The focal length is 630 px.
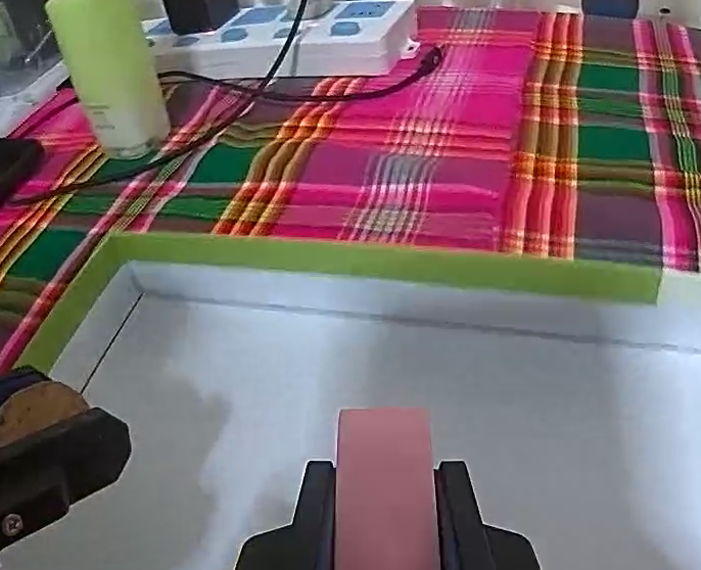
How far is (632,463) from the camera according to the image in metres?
0.17

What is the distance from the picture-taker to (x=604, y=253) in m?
0.23

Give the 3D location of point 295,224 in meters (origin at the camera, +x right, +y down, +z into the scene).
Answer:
(-0.024, -0.027, 0.278)

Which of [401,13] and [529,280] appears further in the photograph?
[401,13]

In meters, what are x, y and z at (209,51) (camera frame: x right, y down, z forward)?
(-0.096, -0.160, 0.403)

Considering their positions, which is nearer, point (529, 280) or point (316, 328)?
point (529, 280)

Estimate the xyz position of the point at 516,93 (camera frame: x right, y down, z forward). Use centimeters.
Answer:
(9.2, -10.9, 33.5)

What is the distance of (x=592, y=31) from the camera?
390 millimetres

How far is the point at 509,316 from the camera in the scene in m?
0.20

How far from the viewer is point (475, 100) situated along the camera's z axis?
13.23 inches

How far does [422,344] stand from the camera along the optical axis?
0.706 ft

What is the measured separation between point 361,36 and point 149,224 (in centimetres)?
17.4

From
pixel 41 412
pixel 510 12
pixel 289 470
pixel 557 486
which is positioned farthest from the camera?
pixel 510 12

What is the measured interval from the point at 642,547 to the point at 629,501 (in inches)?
0.59

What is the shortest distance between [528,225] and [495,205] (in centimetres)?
1.9

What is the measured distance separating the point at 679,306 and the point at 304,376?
0.418ft

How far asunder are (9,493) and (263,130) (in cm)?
27.1

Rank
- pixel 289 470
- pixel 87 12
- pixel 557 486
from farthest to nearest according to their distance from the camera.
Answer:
pixel 87 12, pixel 289 470, pixel 557 486

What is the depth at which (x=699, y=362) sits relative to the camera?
188 millimetres

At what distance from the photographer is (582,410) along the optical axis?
185 millimetres

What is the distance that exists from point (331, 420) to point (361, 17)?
287mm

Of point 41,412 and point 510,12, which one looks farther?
point 510,12

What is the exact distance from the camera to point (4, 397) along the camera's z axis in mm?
142
